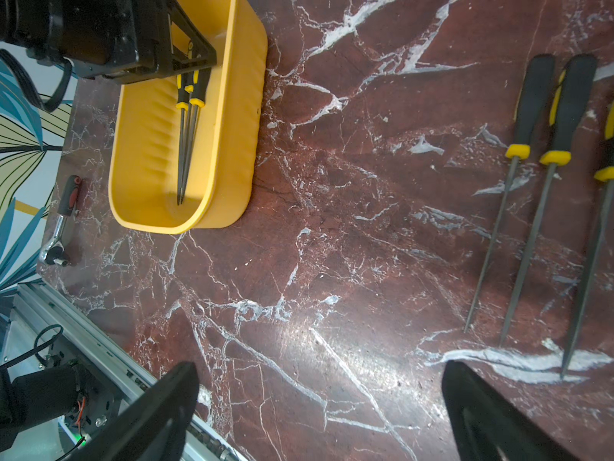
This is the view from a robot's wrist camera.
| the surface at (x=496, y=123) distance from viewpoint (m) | 0.181 |
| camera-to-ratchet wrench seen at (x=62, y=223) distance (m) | 0.470 |
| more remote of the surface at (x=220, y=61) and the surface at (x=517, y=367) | surface at (x=220, y=61) |
